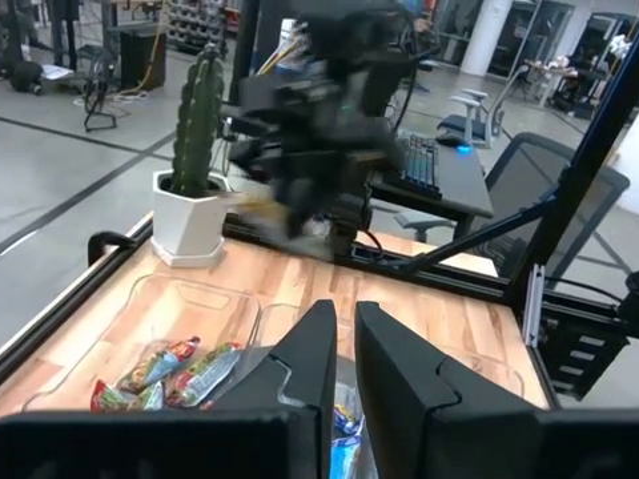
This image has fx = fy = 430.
| direct distance point x=127, y=256–point x=96, y=40 (millimetres) | 4486 |
| point x=482, y=350 distance to camera (millimetres) | 727 |
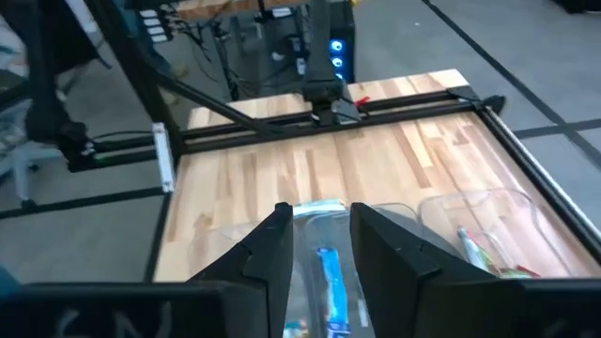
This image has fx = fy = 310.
| direct distance point x=552, y=171–point x=553, y=30 (millimetres) | 1727 |
| point x=553, y=30 distance to camera (millimetres) | 2564 |
